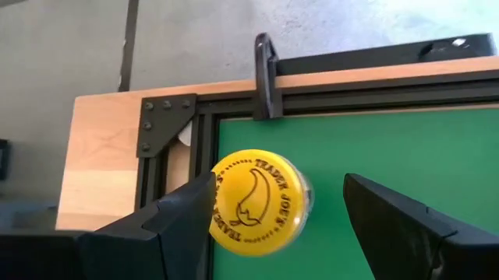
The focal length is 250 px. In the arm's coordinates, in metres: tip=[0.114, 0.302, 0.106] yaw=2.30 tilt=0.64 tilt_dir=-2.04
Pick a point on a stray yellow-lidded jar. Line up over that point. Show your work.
Stray yellow-lidded jar: pixel (256, 203)
Where the gripper would land: (276, 186)
Error right in the picture: about -0.009 m
Error up in the picture: about -0.008 m
Picture right, in the arm's axes = (cos(yaw), sin(yaw)) = (cos(2.30), sin(2.30)) = (-0.666, 0.746)
Picture up, in the arm's axes = (-sin(yaw), cos(yaw)) = (-0.746, -0.666)
Move = error right * picture right + error up * picture up = -0.009 * (-0.666, 0.746) + (-0.008) * (-0.746, -0.666) = (0.012, -0.001) m
Target = tip + move = (0.114, 0.302) + (0.012, -0.001) = (0.126, 0.301) m
Length of the move = sqrt(0.012^2 + (-0.001)^2) = 0.012 m
Lined up to begin with (within 0.02 m)? 0.012 < 0.02, so yes
